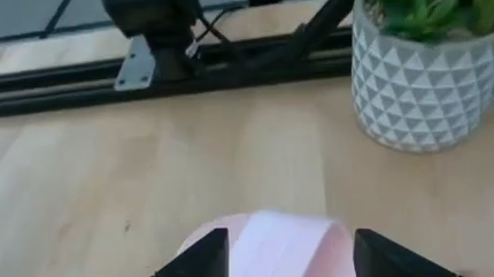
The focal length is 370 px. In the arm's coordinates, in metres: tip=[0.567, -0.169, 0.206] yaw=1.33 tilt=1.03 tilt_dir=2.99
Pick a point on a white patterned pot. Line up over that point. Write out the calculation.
White patterned pot: at (432, 71)
Spot straight below the gripper: below the image
Gap right in the image ≈ 0.109 m
Gap up in the image ≈ 0.194 m
Image right, in the arm's axes = (cos(yaw), sin(yaw)) = (cos(1.33), sin(1.33)) = (0.238, 0.971)
Image up, in the arm's axes = (-sin(yaw), cos(yaw)) = (-0.971, 0.238)
Move = gap right × image right + gap up × image up = 0.109 × (0.238, 0.971) + 0.194 × (-0.971, 0.238) = (-0.162, 0.152) m
New position = tip + move = (0.567, -0.169) + (-0.162, 0.152) = (0.405, -0.017) m
Distance to move = √((-0.162)² + 0.152²) = 0.222 m
Lined up to begin with (within 0.02 m)? 0.222 ≥ 0.02, so no
